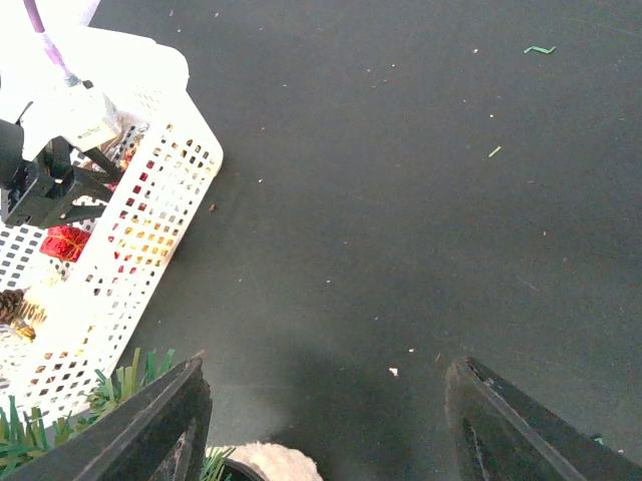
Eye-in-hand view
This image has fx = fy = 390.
**Question:** If you ran np.fliplr on the photo, which side would the white basket seen at (83, 336) appear on, left or right?
**Answer:** Right

**Question:** Moving sideways at a steady speed, the white basket seen at (83, 336) would exit the picture quickest by heading which way, right or left?
**Answer:** Left

**Question:** If the gripper's shell got scuffed by the red foil gift seen at (65, 241), which side, left or right in the camera's view, would the scuff most likely be on?
**Answer:** Left

**Question:** Which side of the red foil gift seen at (65, 241) is its near side to the gripper, left or right, as the camera sees it?
**Answer:** Right

